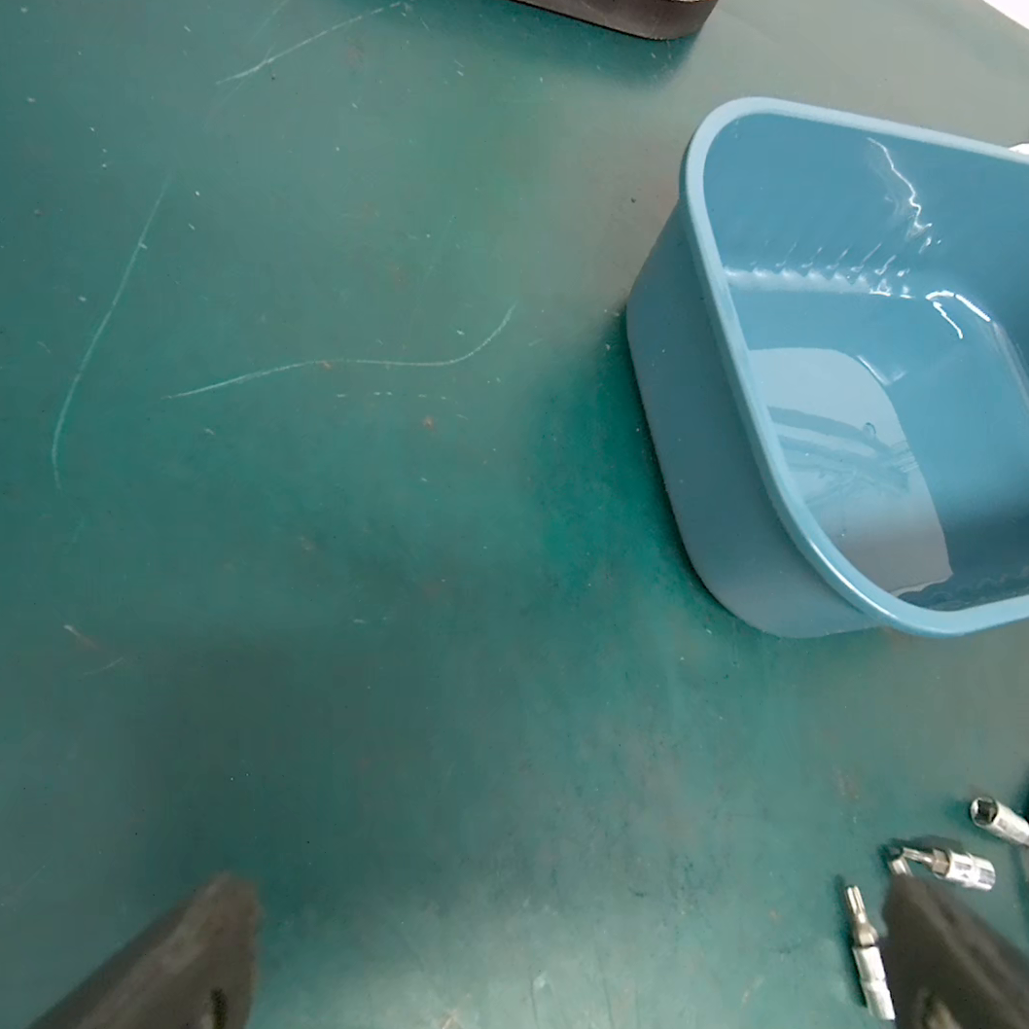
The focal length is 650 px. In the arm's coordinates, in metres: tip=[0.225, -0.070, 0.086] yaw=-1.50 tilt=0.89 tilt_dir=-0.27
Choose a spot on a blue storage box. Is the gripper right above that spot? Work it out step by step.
Blue storage box: at (947, 445)
Going straight down, the gripper lands at: (455, 874)
Gap right in the image ≈ 0.202 m
Gap up in the image ≈ 0.149 m
Image right, in the arm's axes = (cos(yaw), sin(yaw)) = (cos(-1.50), sin(-1.50)) = (0.071, -0.997)
Image up, in the arm's axes = (-sin(yaw), cos(yaw)) = (0.997, 0.071)
Move = gap right · image right + gap up · image up = 0.202 · (0.071, -0.997) + 0.149 · (0.997, 0.071) = (0.163, -0.191) m
New position = tip + move = (0.225, -0.070) + (0.163, -0.191) = (0.388, -0.261) m
Distance to move = √(0.163² + (-0.191)²) = 0.251 m
Lined up (within 0.02 m)? 0.251 ≥ 0.02, so no
